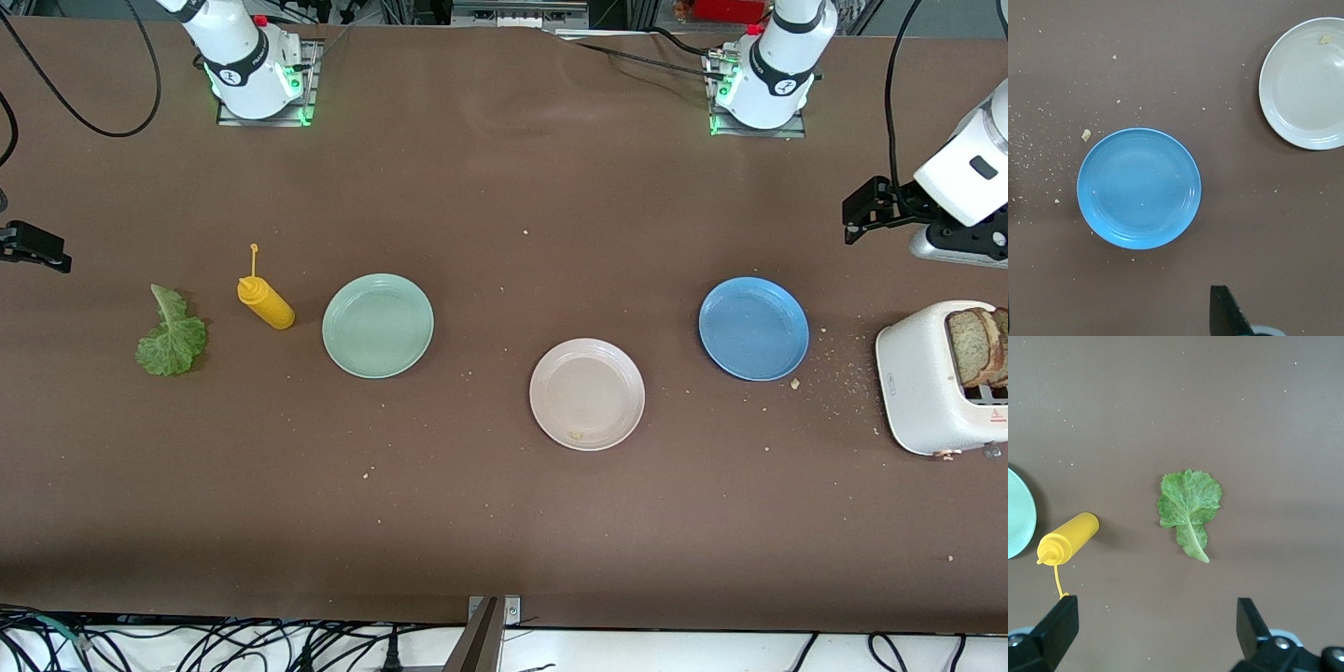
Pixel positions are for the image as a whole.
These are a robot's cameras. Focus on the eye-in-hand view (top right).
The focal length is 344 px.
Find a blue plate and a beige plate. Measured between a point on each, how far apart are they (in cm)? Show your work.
Blue plate: pixel (1139, 187), depth ≈ 56.7 cm
Beige plate: pixel (1324, 82), depth ≈ 53.3 cm
Offset across the image ≈ 33.4 cm
Depth offset = 56.7 - 53.3 = 3.4 cm
Straight-line distance = √(offset across the image² + depth offset²) = √(33.4² + 3.4²) = 33.6 cm
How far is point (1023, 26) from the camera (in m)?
0.540
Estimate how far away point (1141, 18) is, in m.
0.534
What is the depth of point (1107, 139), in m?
0.540
